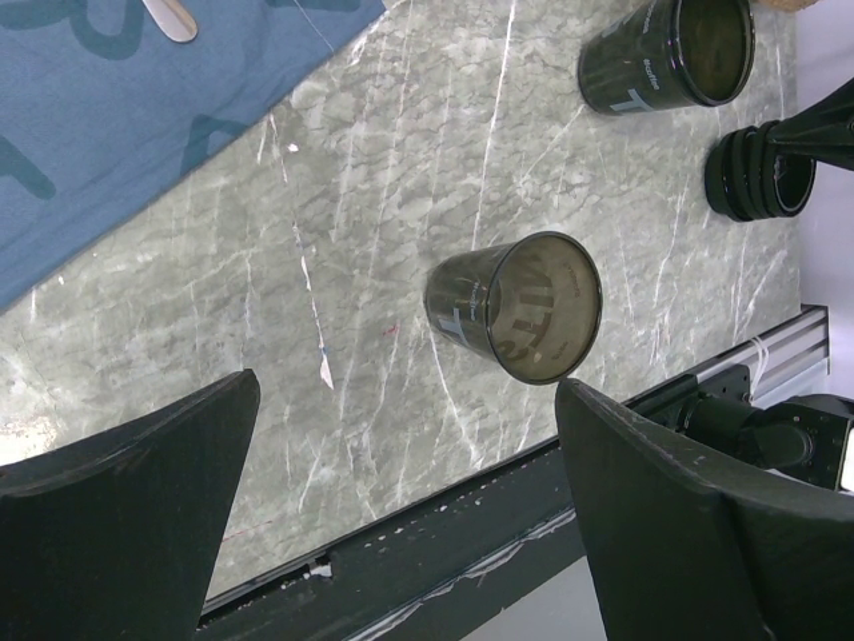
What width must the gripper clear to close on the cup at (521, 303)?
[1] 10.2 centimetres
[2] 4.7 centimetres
[1]
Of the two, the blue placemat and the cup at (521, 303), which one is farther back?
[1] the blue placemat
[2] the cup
[2]
